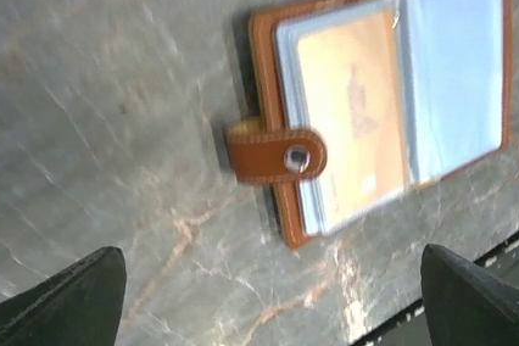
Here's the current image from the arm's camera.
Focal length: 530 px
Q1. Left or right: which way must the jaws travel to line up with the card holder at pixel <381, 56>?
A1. right

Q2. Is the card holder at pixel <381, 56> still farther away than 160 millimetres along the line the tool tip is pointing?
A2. no

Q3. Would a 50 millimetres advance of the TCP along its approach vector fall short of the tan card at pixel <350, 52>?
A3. yes

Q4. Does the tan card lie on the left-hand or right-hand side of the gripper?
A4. right

